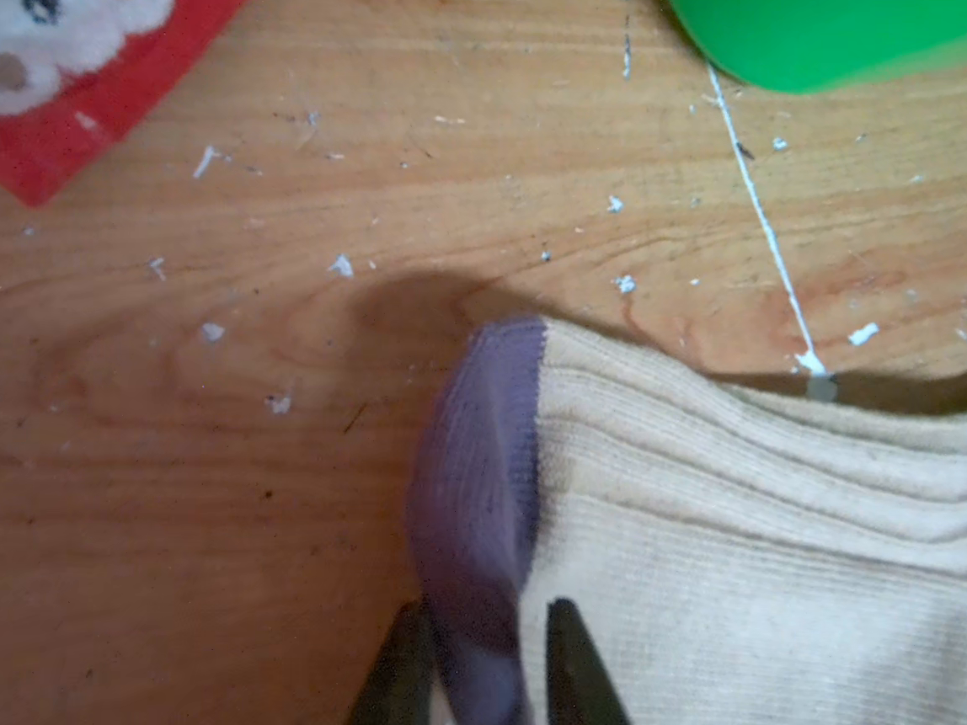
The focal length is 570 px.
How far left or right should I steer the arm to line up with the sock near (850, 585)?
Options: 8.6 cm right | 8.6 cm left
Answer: 8.6 cm right
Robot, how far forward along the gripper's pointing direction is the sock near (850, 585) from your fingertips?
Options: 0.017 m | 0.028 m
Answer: 0.028 m
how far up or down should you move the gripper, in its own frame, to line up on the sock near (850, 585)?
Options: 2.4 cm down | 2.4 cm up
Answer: 2.4 cm down
